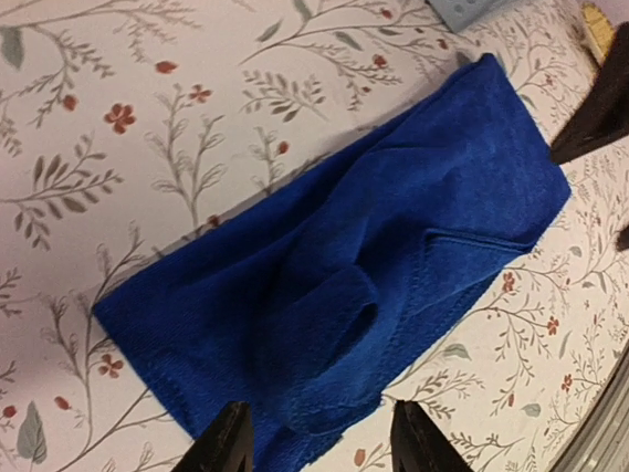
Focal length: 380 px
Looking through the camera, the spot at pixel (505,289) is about 0.253 meters away.
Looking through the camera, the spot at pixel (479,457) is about 0.223 meters away.
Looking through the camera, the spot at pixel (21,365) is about 0.136 meters away.
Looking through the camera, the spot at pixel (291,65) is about 0.215 meters away.
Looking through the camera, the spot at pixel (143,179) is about 0.173 meters away.
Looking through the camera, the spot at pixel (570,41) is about 0.397 meters away.
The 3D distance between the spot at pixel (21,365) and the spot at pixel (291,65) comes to 0.223 meters.
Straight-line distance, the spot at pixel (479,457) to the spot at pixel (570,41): 0.527 meters.
